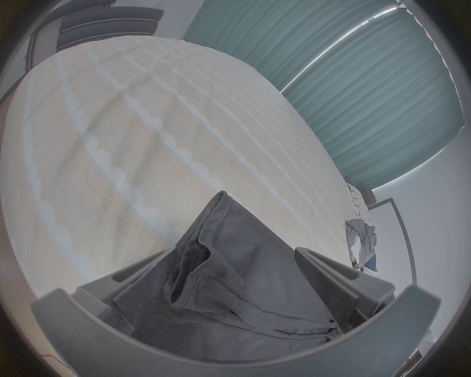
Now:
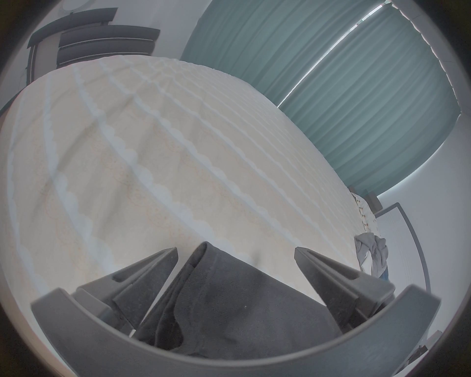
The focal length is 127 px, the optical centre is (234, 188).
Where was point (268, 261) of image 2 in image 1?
[267, 218]
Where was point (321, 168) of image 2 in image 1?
[318, 155]
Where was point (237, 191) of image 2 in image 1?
[243, 160]
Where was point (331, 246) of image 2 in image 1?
[321, 221]
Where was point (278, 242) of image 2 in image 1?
[276, 205]
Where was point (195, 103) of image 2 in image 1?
[206, 84]
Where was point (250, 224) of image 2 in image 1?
[254, 187]
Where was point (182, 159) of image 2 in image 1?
[199, 129]
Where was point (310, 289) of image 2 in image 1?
hidden
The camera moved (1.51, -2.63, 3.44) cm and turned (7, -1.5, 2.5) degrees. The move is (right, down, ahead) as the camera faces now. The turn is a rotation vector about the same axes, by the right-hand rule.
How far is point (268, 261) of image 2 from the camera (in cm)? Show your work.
Same point in image 1: (267, 218)
Lens distortion: too large to triangulate
Depth by eye ≈ 14.9 cm
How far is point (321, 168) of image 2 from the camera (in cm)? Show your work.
Same point in image 1: (318, 155)
Lens distortion: too large to triangulate
Depth by eye ≈ 61.0 cm
